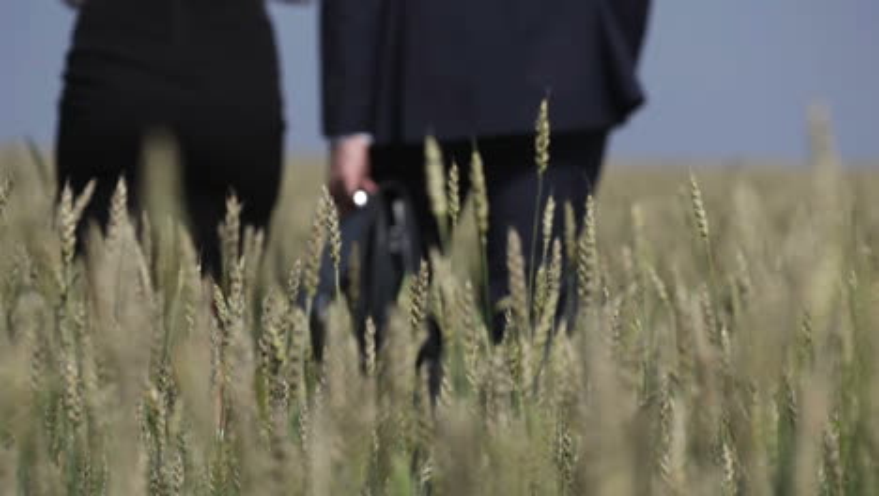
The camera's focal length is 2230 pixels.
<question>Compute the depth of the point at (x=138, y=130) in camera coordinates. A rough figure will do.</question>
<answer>About 3.4 m</answer>
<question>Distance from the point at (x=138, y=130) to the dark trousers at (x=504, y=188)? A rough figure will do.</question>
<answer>About 0.6 m</answer>
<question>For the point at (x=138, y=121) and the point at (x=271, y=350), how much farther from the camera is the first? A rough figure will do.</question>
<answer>About 1.1 m</answer>
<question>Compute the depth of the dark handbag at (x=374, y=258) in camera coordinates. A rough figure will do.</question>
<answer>About 3.5 m</answer>
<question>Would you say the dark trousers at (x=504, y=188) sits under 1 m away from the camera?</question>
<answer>Nope</answer>
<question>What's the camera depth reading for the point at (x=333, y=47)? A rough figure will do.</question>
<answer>About 3.4 m</answer>
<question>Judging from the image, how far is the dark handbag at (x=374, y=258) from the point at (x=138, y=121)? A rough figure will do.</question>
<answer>About 0.4 m</answer>
